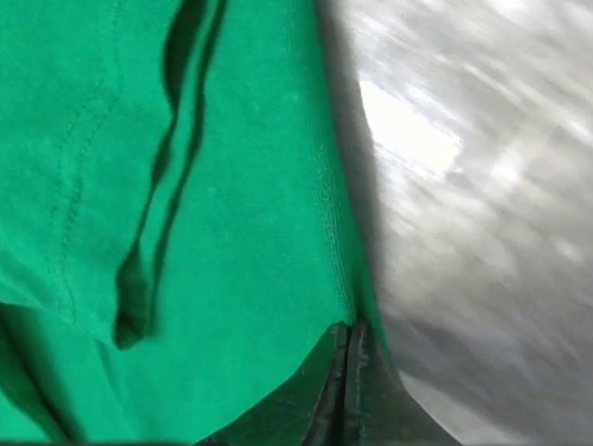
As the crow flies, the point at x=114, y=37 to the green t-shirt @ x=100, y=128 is 24mm.
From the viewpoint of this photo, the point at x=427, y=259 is 130mm away.
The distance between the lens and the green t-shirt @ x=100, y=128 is 162mm.
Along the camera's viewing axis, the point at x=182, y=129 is 149mm out.
